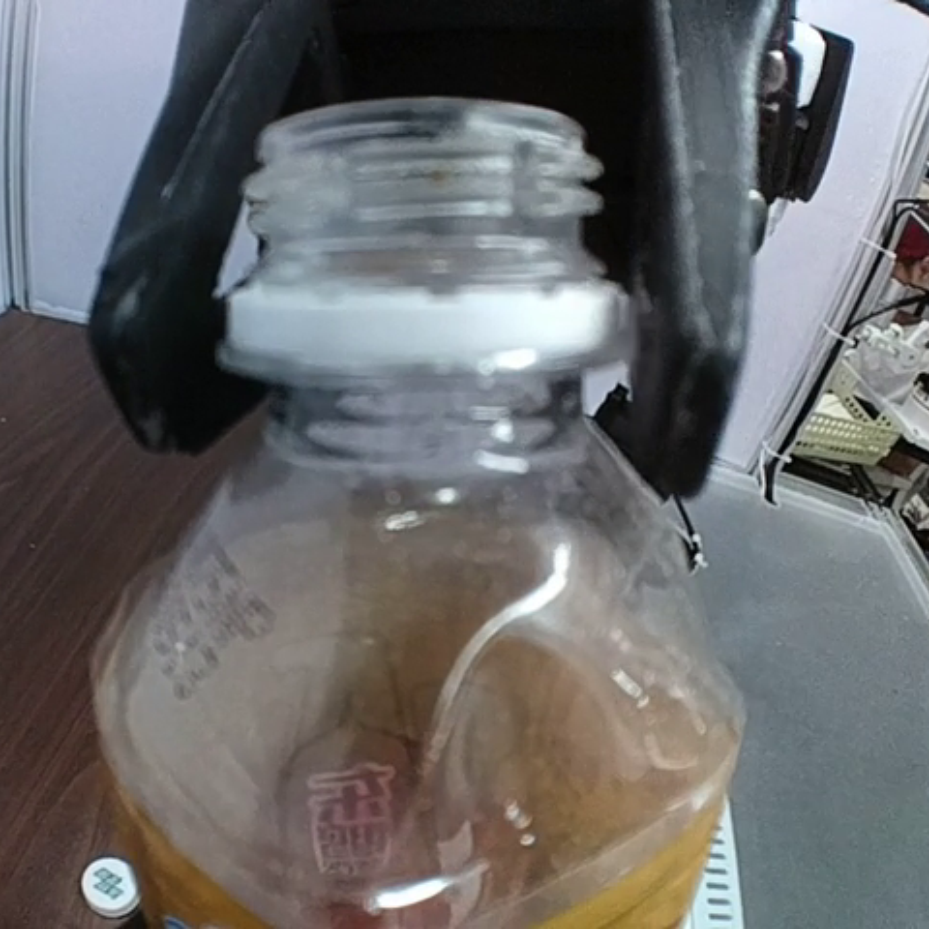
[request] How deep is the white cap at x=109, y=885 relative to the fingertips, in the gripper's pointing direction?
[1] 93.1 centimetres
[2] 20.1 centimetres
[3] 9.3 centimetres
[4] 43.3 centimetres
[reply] 3
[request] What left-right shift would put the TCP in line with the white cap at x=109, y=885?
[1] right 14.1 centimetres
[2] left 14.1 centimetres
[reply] 2
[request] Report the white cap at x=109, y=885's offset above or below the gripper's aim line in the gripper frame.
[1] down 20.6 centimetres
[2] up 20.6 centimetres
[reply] 1
